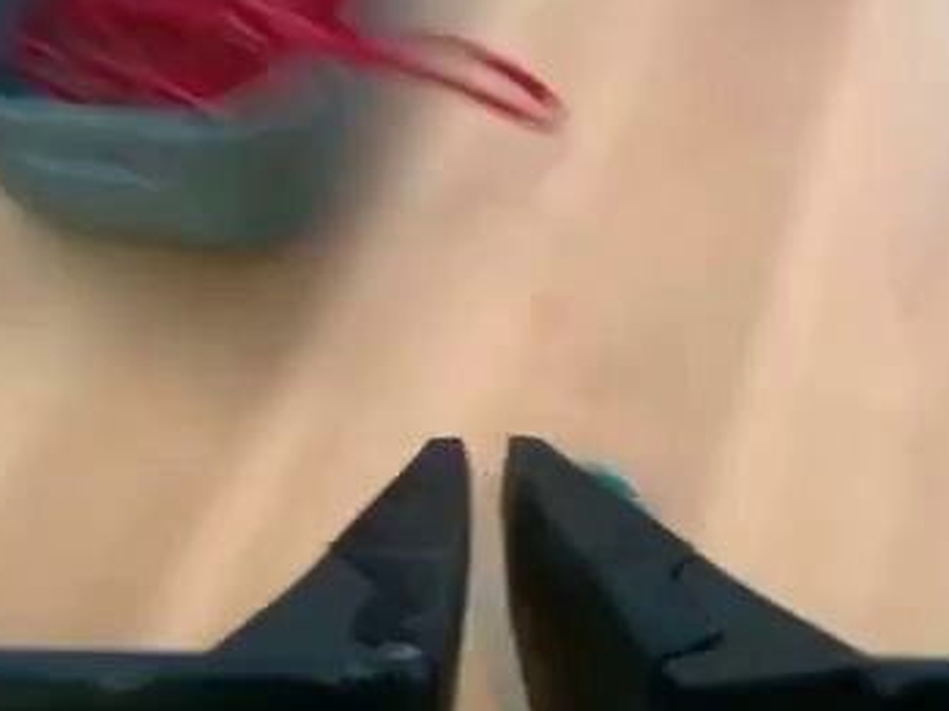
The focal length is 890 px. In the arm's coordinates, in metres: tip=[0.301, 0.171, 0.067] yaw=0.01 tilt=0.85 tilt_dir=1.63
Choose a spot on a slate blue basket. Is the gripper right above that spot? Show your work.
Slate blue basket: at (184, 176)
Spot straight below the gripper: (478, 601)
Gap right in the image ≈ -0.056 m
Gap up in the image ≈ 0.074 m
Image right, in the arm's axes = (cos(yaw), sin(yaw)) = (cos(0.01), sin(0.01)) = (1.000, 0.010)
Image up, in the arm's axes = (-sin(yaw), cos(yaw)) = (-0.010, 1.000)
Move = gap right × image right + gap up × image up = -0.056 × (1.000, 0.010) + 0.074 × (-0.010, 1.000) = (-0.057, 0.073) m
Goal = tip + move = (0.301, 0.171) + (-0.057, 0.073) = (0.244, 0.244) m
Distance to move = √((-0.057)² + 0.073²) = 0.093 m
Lined up (within 0.02 m)? 0.093 ≥ 0.02, so no
